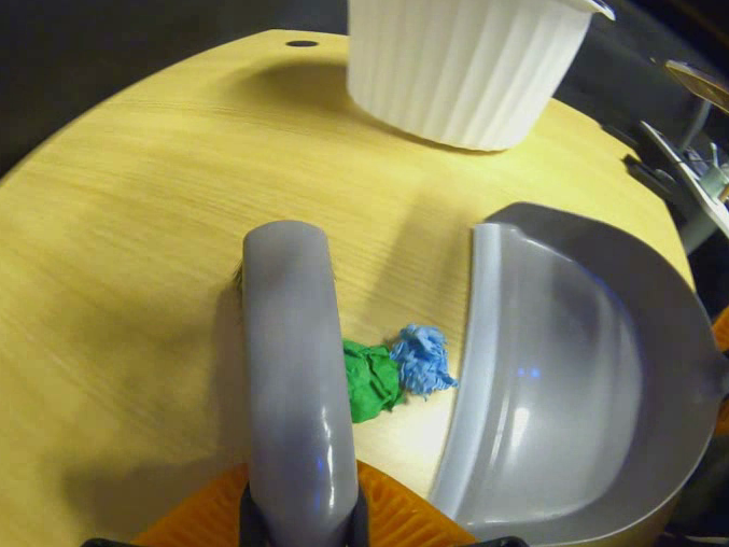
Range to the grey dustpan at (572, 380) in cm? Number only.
18.3
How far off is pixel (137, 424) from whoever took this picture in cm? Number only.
12.8
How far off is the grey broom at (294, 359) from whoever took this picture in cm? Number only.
10.3
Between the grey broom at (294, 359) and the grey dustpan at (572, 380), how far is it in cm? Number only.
18.2
